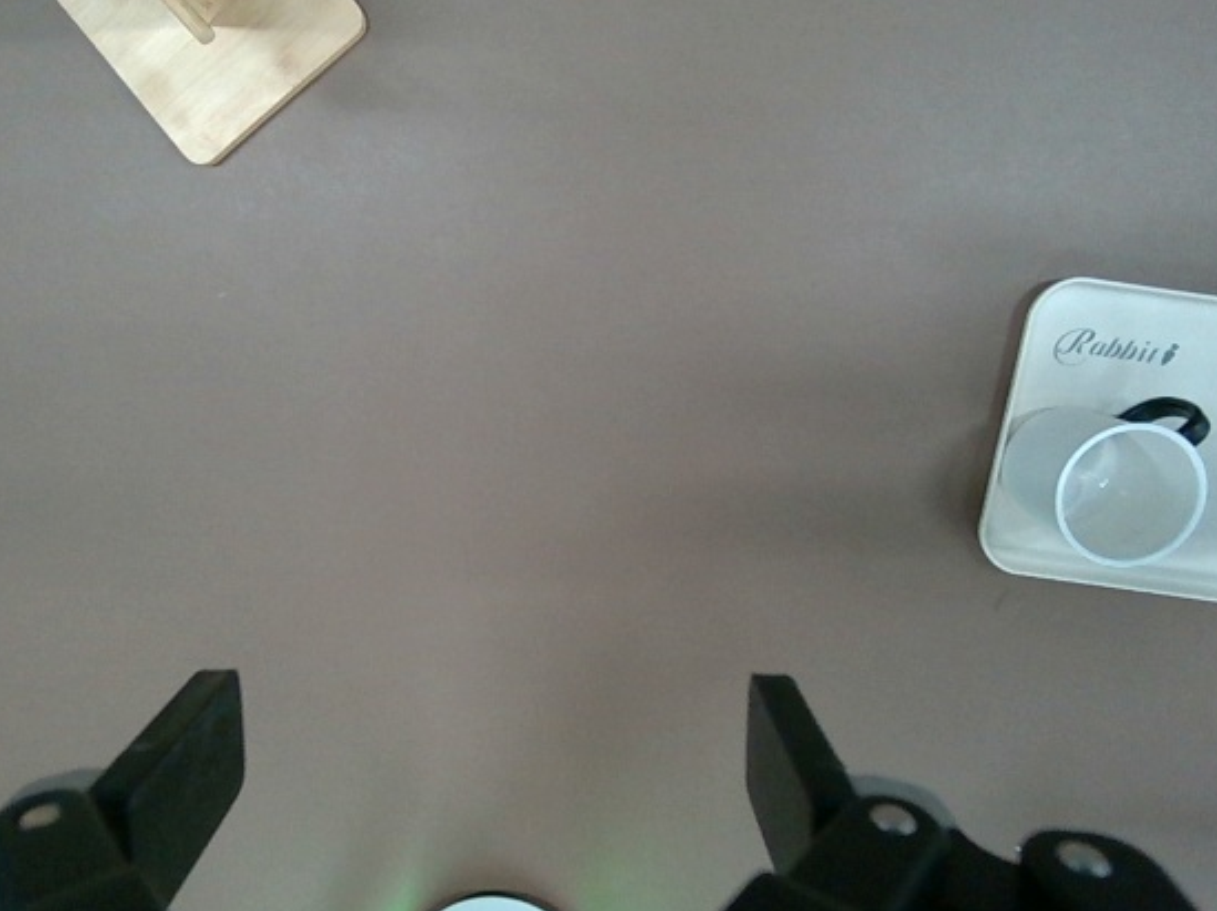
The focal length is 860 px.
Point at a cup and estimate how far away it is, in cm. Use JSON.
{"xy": [1120, 482], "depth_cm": 61.7}
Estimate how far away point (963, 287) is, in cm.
61.3
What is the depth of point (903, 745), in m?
0.669
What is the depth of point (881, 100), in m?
0.595
